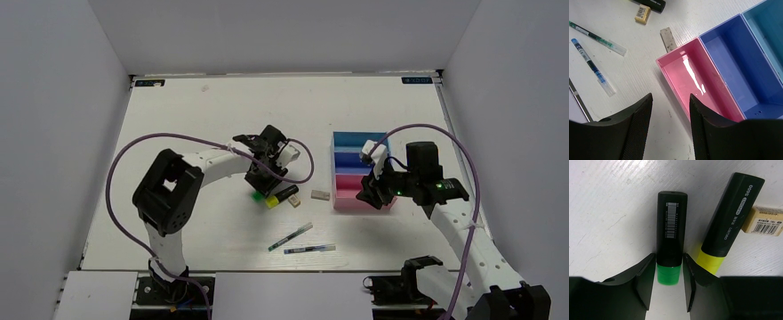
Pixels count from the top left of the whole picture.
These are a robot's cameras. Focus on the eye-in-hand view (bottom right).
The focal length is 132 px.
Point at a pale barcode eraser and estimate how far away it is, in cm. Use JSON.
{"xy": [764, 221], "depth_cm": 11.0}
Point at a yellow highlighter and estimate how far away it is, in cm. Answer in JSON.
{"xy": [729, 220], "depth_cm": 10.9}
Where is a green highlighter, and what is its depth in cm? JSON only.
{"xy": [671, 233], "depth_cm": 11.7}
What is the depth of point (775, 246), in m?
0.141
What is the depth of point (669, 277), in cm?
14.4
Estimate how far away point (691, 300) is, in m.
0.073
